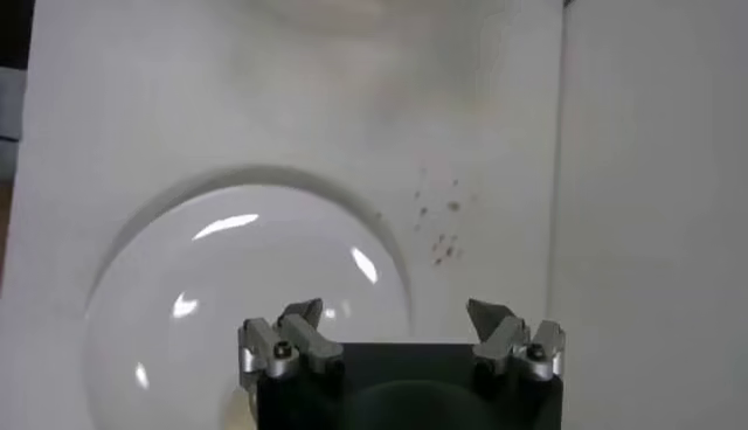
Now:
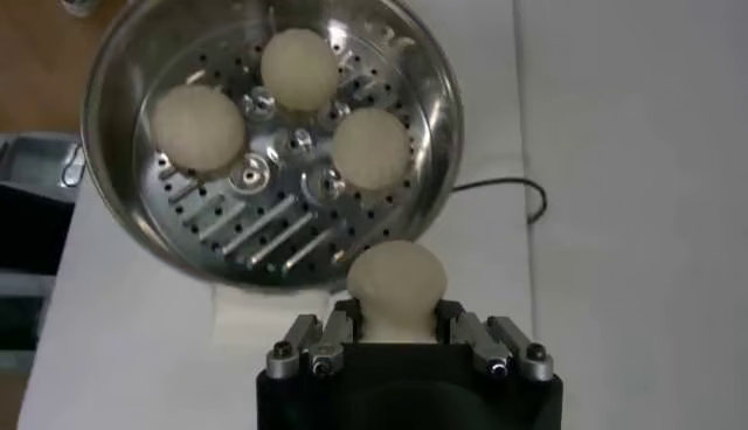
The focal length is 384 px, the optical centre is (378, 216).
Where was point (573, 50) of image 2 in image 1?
out of view
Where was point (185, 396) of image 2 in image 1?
[211, 129]
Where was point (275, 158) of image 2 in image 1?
out of view
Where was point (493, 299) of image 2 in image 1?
[527, 79]
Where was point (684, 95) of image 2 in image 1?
out of view
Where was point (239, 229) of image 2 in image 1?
out of view
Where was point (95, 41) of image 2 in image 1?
out of view
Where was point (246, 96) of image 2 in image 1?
out of view
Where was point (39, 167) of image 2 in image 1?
out of view
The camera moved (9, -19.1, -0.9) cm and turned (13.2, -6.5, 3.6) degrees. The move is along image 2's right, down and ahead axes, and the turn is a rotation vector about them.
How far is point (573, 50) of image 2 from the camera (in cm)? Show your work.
Same point in image 1: out of view, so can't triangulate
Estimated depth ~ 62.9 cm
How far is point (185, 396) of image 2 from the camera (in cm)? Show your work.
Same point in image 1: (211, 129)
Lens distortion: small
Corrected for the turn = (211, 129) rotated by (-13.2, 6.5, -3.6) degrees = (262, 229)
Shift in y = 229 - 396 = -167 px
Pixels from centre = 229 - 216 = 13 px
Depth = (focal length * move down - pixels from centre * move ahead) / shift = (384 * (-19.1) - 13 * (-0.9)) / (-167) = (-7334.4 - (-11.7)) / (-167) = -7322.7 / (-167) = 43.8 cm
